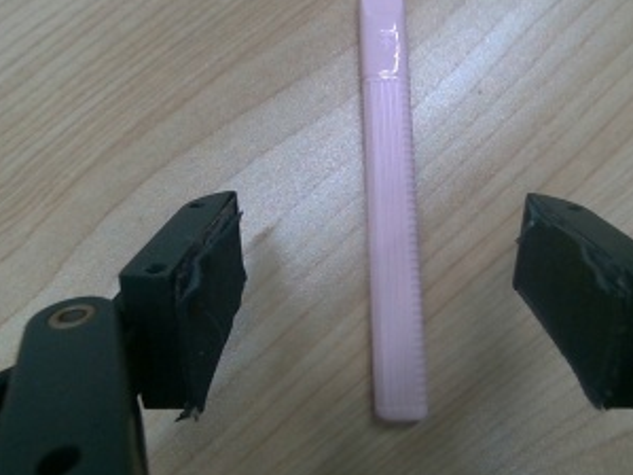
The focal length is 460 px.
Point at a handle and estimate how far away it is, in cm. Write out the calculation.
Pixel: (394, 240)
Edge pixels: (386, 78), (401, 421)
Size in pixels = sqrt((401 - 386)^2 + (421 - 78)^2) = 343 px
True size ≈ 8.5 cm
Distance from the camera = focal length * true size / size in pixels = 460 * 8.5 / 343 = 11.4 cm
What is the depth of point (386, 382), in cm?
10.9
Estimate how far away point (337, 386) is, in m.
0.114
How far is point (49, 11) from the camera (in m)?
0.127
